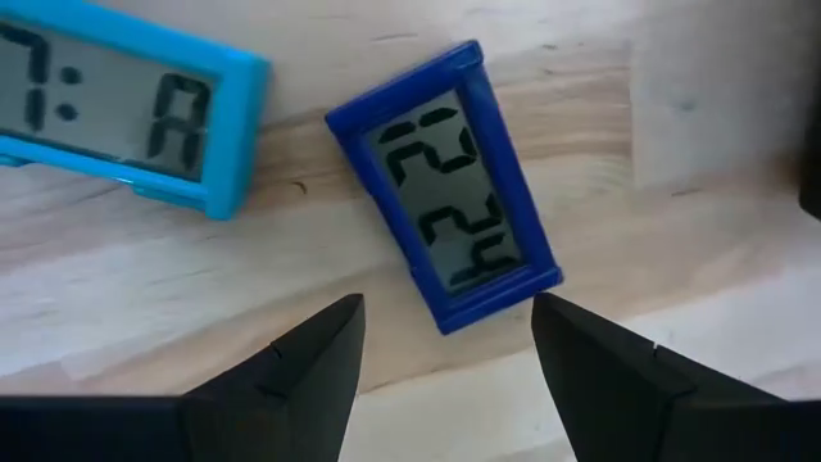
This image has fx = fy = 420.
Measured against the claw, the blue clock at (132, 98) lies left.
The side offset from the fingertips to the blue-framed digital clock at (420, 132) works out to 0.9 cm to the left.
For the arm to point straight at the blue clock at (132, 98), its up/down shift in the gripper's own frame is 5.3 cm up.
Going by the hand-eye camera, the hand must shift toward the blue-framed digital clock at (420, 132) up.
